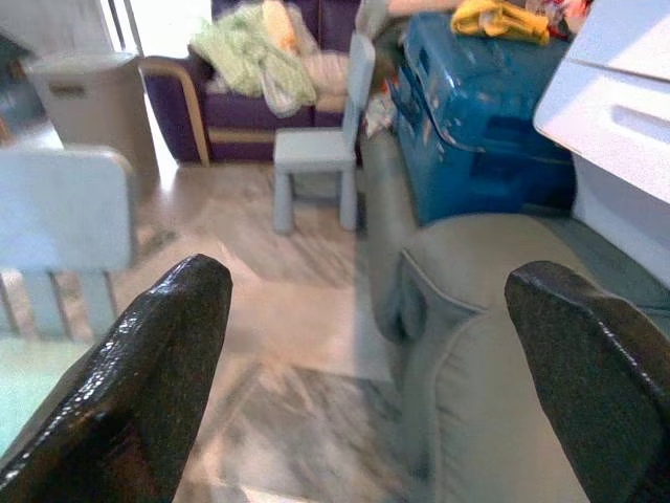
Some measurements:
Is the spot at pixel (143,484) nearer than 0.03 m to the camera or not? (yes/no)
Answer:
no
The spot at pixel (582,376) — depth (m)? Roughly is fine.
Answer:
0.07 m.
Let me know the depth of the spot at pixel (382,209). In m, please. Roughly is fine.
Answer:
Looks like 0.96 m.
